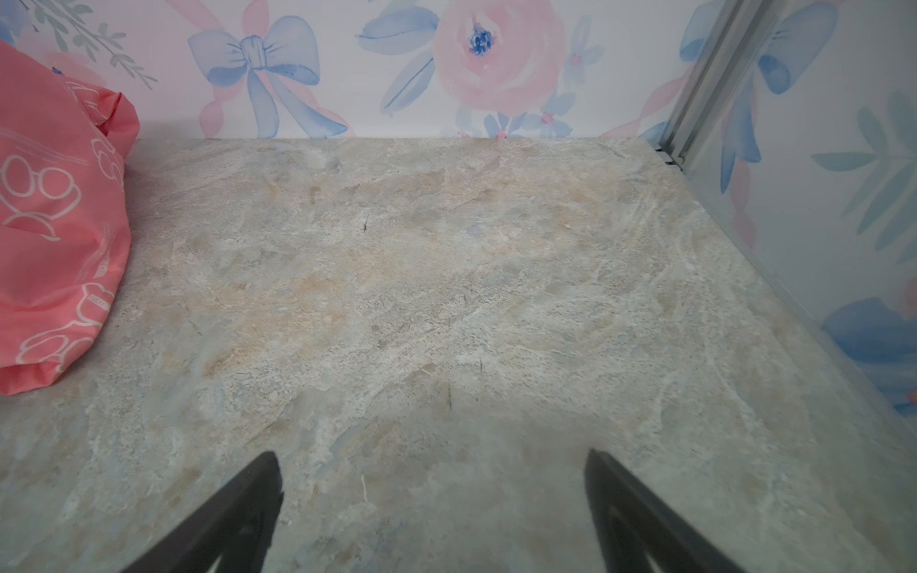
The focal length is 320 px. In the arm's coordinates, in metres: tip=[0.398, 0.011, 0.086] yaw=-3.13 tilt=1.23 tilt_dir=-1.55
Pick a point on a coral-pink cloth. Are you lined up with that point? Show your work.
Coral-pink cloth: pixel (68, 124)
Where the gripper would land if it went straight down: (432, 521)
Gap right in the picture ≈ -0.279 m
Gap up in the picture ≈ 0.227 m
Picture right, in the arm's axes = (cos(yaw), sin(yaw)) = (cos(-3.13), sin(-3.13)) = (-1.000, -0.012)
Picture up, in the arm's axes = (-sin(yaw), cos(yaw)) = (0.012, -1.000)
Move = gap right × picture right + gap up × picture up = -0.279 × (-1.000, -0.012) + 0.227 × (0.012, -1.000) = (0.282, -0.224) m
New position = tip + move = (0.398, 0.011) + (0.282, -0.224) = (0.680, -0.213) m
Length of the move = √(0.282² + (-0.224)²) = 0.360 m
Lined up (within 0.02 m)? 0.360 ≥ 0.02, so no
